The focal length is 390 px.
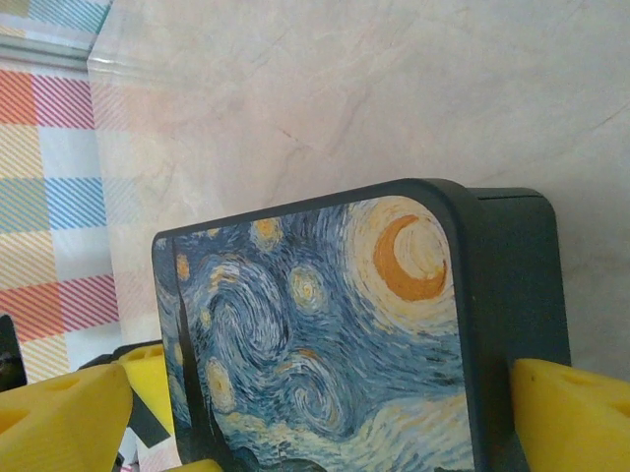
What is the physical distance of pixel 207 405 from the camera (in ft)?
0.608

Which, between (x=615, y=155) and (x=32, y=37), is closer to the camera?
(x=615, y=155)

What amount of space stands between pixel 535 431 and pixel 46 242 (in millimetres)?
738

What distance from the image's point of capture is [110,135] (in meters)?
0.565

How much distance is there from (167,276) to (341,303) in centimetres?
13.0

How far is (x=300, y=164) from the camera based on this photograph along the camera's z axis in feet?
0.769

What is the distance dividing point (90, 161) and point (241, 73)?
0.534m

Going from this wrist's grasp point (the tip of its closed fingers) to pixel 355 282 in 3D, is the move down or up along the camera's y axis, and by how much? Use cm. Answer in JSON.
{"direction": "up", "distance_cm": 2.3}

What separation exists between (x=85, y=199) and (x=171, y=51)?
42.2 centimetres

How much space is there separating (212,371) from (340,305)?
9.7 cm

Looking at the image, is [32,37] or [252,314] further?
[32,37]

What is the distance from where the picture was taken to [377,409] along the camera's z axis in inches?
3.96

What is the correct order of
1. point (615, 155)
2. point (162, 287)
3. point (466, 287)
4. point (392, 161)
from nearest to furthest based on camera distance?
point (466, 287) → point (615, 155) → point (392, 161) → point (162, 287)

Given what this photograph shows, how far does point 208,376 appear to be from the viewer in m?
0.182

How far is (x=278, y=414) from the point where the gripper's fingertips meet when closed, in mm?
55

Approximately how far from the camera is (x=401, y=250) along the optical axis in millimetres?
92

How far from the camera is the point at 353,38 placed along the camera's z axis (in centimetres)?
19.2

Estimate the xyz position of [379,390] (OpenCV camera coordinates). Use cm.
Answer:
(1.8, 4.0, 10.0)

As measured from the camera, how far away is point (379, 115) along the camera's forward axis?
185 millimetres

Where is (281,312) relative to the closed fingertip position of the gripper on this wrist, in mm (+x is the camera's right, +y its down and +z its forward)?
(-11, -10, 37)

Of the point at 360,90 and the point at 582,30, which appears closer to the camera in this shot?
the point at 582,30

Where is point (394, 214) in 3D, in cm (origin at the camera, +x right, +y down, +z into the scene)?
(2.0, -0.5, 9.3)

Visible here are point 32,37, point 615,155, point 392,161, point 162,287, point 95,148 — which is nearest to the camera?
point 615,155

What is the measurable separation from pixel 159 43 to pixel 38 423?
15.93 inches

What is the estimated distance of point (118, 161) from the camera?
54.6 cm

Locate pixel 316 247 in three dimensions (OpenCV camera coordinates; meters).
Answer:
(0.002, 0.003, 0.114)

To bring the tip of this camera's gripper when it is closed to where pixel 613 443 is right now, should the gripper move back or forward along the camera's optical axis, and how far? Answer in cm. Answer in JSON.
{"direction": "back", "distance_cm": 3.1}
